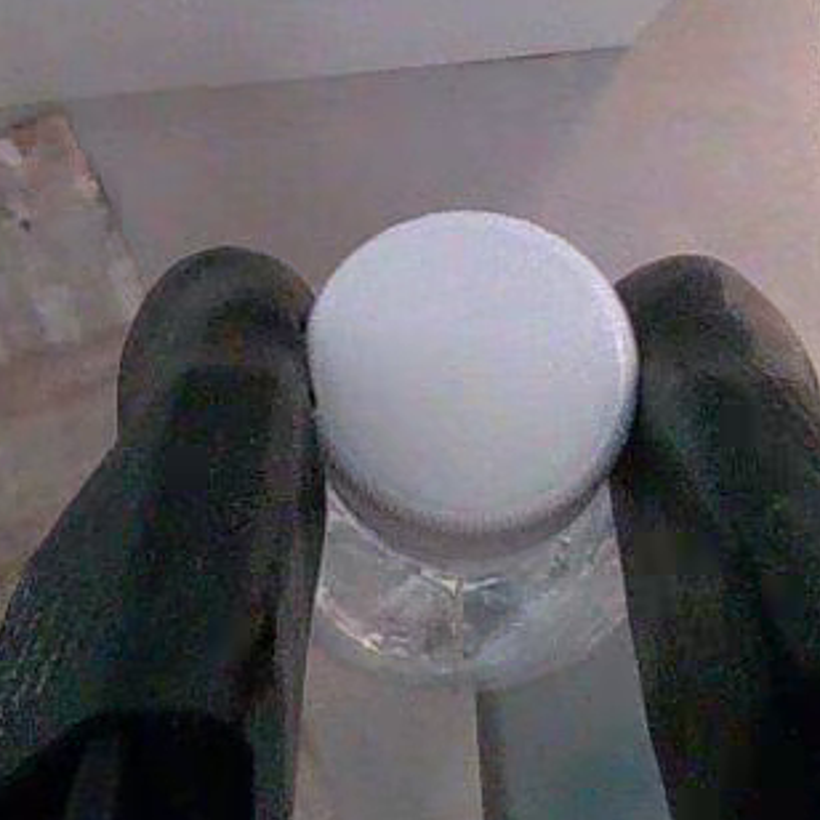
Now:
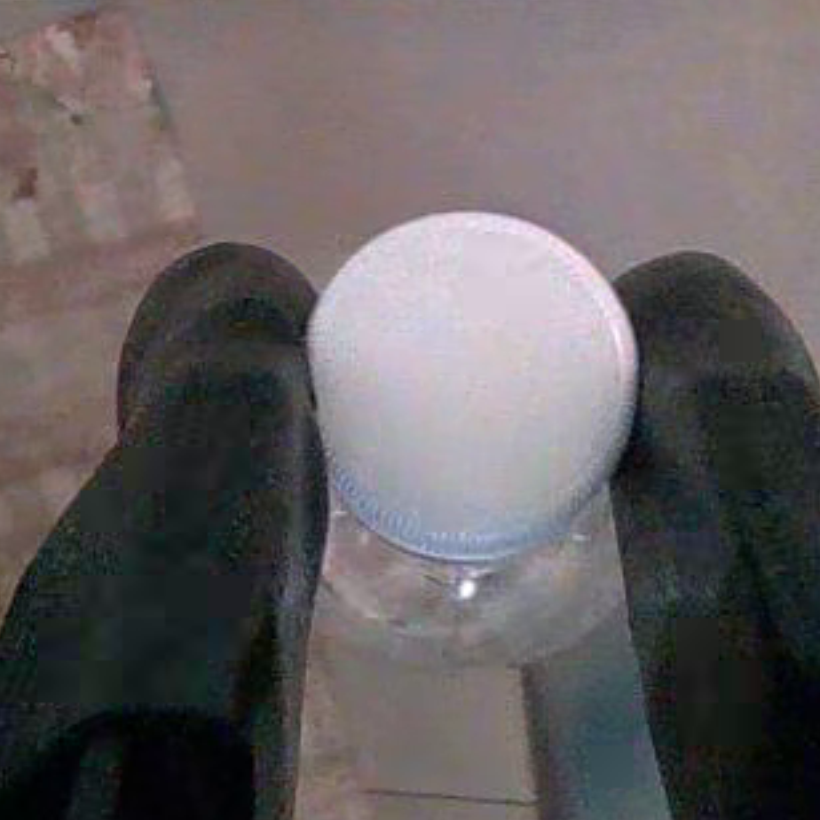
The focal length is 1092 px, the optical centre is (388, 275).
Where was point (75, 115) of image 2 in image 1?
[24, 221]
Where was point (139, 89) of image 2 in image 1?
[85, 190]
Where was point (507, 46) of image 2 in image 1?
[444, 124]
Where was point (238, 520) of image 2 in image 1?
on the gripper
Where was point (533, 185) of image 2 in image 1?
hidden
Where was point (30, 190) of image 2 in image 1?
out of view
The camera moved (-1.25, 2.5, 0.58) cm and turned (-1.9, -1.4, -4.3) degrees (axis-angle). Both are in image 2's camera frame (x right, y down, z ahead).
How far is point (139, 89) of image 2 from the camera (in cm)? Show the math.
Match in image 1: (85, 190)
Lens distortion: small
With the camera's turn undone = (85, 190) rotated by (1.9, 1.4, 4.3) degrees = (121, 133)
Disparity in y = 133 - 89 = 44 px
Pixels from centre = 133 - 275 = -142 px
Depth = (focal length × move down - pixels from centre × move ahead) / disparity = (1092 × 2.5 - (-142) × 0.58) / 44 = (2730 - (-82.36)) / 44 = 2812.36 / 44 = 63.9 cm
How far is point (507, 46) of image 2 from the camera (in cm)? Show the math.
Match in image 1: (444, 124)
Lens distortion: small
With the camera's turn undone = (444, 124) rotated by (1.9, 1.4, 4.3) degrees = (484, 92)
Disparity in y = 92 - 46 = 46 px
Pixels from centre = 92 - 275 = -183 px
Depth = (focal length × move down - pixels from centre × move ahead) / disparity = (1092 × 2.5 - (-183) × 0.58) / 46 = (2730 - (-106.14)) / 46 = 2836.14 / 46 = 61.7 cm
